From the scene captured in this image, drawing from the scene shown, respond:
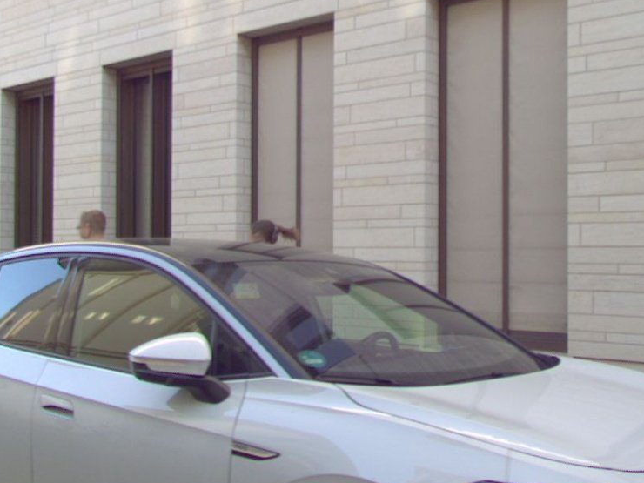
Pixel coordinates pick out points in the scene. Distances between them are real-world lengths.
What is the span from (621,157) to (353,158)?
257 cm

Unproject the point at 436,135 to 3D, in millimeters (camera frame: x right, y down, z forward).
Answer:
(1009, -906, 7563)

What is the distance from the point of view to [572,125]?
6.82m

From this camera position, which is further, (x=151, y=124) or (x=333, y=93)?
(x=151, y=124)

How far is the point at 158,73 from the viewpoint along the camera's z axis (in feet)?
34.1

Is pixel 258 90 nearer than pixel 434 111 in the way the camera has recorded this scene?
No

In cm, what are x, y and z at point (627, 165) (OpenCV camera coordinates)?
(224, -54, 627)

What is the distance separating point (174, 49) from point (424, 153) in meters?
3.60

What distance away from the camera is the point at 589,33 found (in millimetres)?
6491

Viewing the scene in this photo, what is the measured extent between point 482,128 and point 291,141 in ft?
7.43

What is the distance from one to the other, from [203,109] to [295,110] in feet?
3.79

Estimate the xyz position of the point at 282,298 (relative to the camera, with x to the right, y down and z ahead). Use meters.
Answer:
(-0.14, 0.20, 3.08)

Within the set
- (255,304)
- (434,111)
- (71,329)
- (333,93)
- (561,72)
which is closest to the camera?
(255,304)

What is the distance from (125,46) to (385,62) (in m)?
3.93

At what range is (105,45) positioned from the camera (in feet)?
34.9

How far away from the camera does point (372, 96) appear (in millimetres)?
7883

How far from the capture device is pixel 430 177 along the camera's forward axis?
7502 millimetres

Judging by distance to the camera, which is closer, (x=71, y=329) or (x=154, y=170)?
(x=71, y=329)

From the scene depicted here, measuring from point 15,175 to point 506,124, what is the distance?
7801mm

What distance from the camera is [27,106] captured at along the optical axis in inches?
489

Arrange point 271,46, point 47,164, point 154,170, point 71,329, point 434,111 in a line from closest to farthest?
point 71,329 < point 434,111 < point 271,46 < point 154,170 < point 47,164

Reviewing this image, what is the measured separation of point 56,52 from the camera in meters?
11.3

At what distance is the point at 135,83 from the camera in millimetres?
10859
